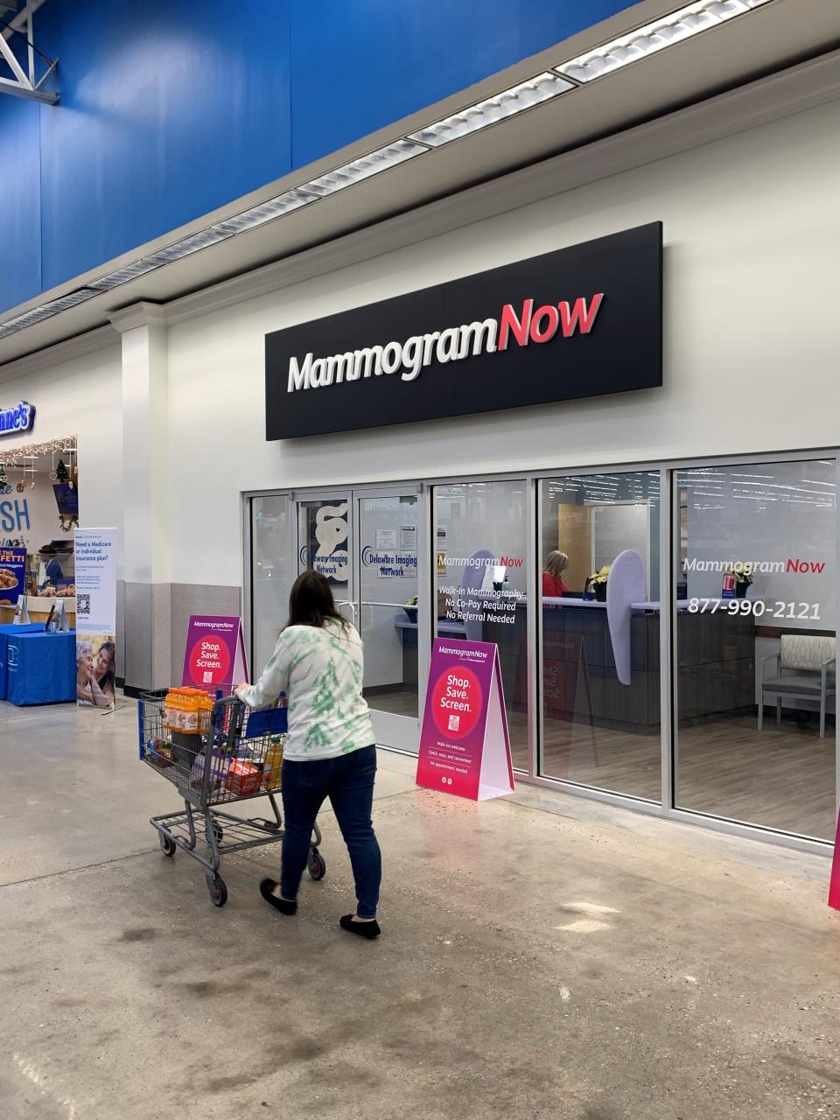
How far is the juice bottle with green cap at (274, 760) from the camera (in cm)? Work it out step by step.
Opposite edges: (274, 738), (271, 790)
True size ~ 26.4 cm
Size in pixels = sqrt((274 - 271)**2 + (790 - 738)**2) = 52 px
Focal length ~ 940 px
Distance from the camera = focal length * true size / size in pixels = 940 * 26.4 / 52 = 477.2 cm
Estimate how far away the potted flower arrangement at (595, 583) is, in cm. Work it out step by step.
Opposite edges: (605, 565), (600, 602)
True size ~ 24.2 cm
Size in pixels = sqrt((605 - 600)**2 + (602 - 565)**2) = 37 px
Distance from the camera = focal length * true size / size in pixels = 940 * 24.2 / 37 = 614.8 cm
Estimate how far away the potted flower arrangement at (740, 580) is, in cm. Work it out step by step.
Opposite edges: (739, 562), (739, 599)
True size ~ 20.7 cm
Size in pixels = 599 - 562 = 37 px
Distance from the camera = focal length * true size / size in pixels = 940 * 20.7 / 37 = 525.9 cm
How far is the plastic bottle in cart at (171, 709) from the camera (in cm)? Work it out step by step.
Opposite edges: (172, 688), (171, 730)
True size ~ 21.5 cm
Size in pixels = sqrt((172 - 171)**2 + (730 - 688)**2) = 42 px
Distance from the camera = focal length * true size / size in pixels = 940 * 21.5 / 42 = 481.2 cm
